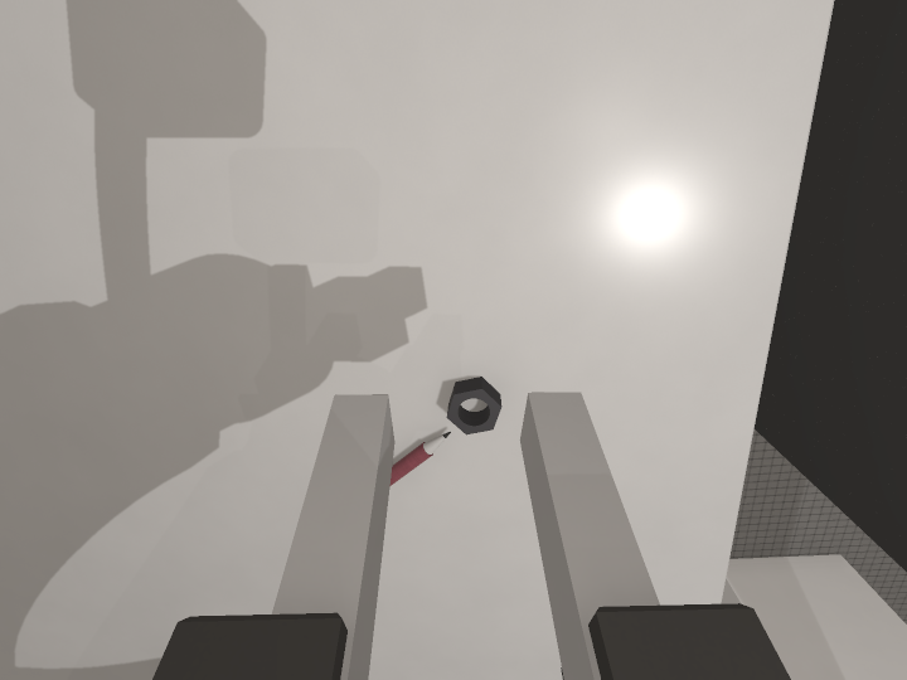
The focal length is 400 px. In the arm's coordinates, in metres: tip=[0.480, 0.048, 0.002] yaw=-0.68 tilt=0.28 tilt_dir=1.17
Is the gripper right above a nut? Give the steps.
Nut: pixel (479, 417)
Where the gripper would land: (466, 299)
Error right in the picture ≈ 0.008 m
Error up in the picture ≈ -0.064 m
Picture right, in the arm's axes = (cos(yaw), sin(yaw)) = (cos(-0.68), sin(-0.68)) = (0.778, -0.629)
Picture up, in the arm's axes = (-sin(yaw), cos(yaw)) = (0.629, 0.778)
Move = error right × picture right + error up × picture up = 0.008 × (0.778, -0.629) + (-0.064) × (0.629, 0.778) = (-0.034, -0.055) m
New position = tip + move = (0.480, 0.048) + (-0.034, -0.055) = (0.446, -0.007) m
Distance to move = √((-0.034)² + (-0.055)²) = 0.065 m
Lined up (within 0.02 m)? 0.065 ≥ 0.02, so no
